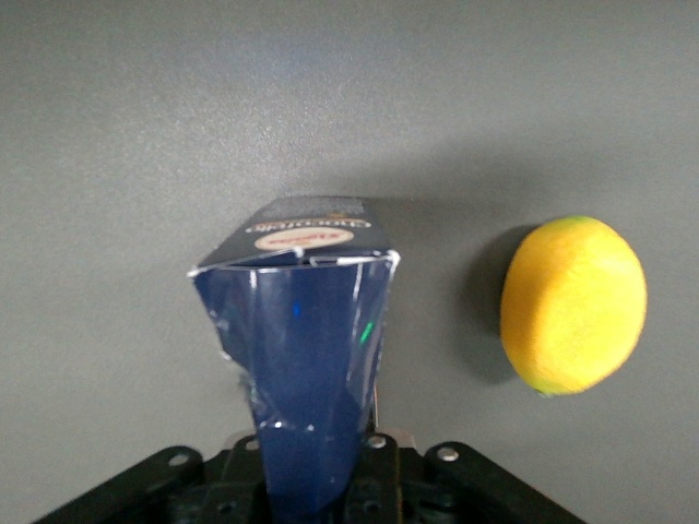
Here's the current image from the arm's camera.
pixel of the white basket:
not visible
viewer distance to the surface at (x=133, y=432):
232 mm
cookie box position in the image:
(x=306, y=360)
